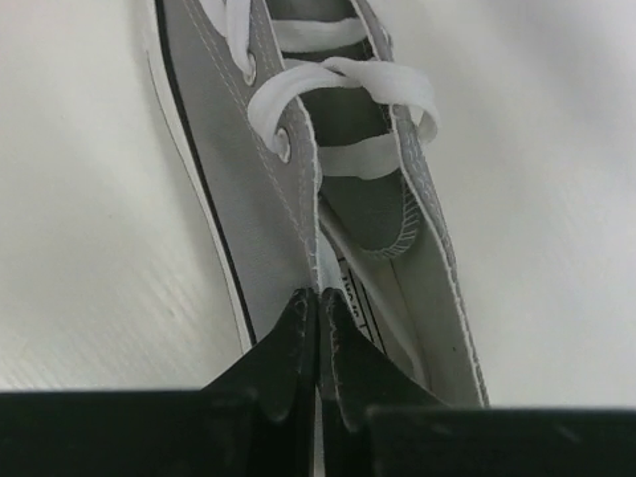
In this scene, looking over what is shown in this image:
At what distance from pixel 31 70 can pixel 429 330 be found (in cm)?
18.0

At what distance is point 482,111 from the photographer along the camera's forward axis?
23.0 cm

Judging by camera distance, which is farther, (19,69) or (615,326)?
(615,326)

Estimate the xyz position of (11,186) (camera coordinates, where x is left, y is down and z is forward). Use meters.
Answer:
(0.121, -0.021, 0.202)

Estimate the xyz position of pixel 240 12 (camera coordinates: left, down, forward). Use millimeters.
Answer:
(25, -72, 164)

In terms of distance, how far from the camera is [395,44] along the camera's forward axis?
0.222 m

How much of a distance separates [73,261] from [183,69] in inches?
3.50

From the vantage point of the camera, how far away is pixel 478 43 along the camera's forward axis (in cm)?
22.8

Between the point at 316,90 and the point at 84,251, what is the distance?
0.378ft

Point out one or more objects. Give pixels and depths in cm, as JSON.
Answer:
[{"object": "loose grey sneaker", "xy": [322, 104], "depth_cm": 16.5}]

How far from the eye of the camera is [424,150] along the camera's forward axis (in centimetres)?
22.6

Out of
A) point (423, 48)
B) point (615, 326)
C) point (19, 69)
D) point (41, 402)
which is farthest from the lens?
point (615, 326)

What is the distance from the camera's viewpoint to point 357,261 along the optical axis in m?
0.172

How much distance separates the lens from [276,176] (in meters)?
0.158

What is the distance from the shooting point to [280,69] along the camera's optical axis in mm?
160

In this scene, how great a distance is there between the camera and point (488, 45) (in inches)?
9.01

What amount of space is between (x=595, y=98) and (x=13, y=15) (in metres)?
0.251

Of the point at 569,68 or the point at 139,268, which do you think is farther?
the point at 569,68
